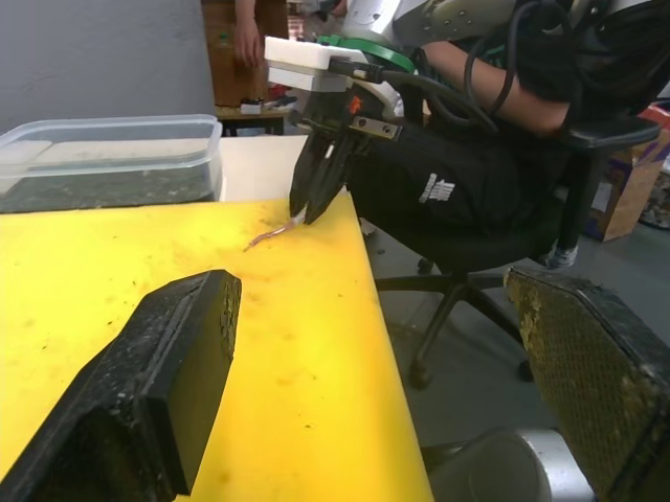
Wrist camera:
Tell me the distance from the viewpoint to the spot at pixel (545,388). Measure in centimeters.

I'd say 8.4 centimeters.

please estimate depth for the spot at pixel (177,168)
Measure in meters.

Maybe 0.353 meters.

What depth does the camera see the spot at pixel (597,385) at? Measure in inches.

It's 2.7 inches away.

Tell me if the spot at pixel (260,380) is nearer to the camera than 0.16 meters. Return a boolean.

False

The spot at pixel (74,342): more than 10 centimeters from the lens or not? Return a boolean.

True

